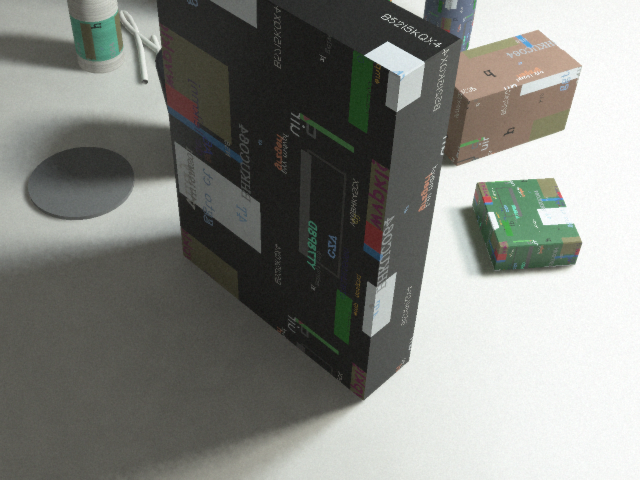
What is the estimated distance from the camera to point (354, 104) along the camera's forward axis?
20.66 inches

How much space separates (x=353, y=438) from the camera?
2.211 feet

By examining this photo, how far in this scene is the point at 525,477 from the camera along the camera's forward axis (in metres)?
0.66

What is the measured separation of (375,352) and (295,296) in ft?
0.24

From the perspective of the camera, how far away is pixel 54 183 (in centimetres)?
84.4

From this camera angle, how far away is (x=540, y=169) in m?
0.89

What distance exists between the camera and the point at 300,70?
54.4 cm

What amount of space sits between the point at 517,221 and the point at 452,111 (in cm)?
12.9

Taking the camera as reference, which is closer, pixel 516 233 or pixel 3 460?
pixel 3 460

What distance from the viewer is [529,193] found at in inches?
32.21

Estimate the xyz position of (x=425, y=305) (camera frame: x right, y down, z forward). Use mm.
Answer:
(86, 53, 763)

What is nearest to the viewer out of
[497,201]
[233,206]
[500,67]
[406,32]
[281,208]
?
[406,32]

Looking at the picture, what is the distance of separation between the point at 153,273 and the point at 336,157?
0.27 meters

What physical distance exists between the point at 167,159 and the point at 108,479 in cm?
33.4

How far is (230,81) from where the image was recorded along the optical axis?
60.3 centimetres

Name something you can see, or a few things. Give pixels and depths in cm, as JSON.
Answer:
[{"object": "box", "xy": [311, 165], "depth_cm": 58.6}]

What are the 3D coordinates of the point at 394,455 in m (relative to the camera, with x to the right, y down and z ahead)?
(0.053, 0.153, 0.665)

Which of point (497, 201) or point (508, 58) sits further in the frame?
point (508, 58)
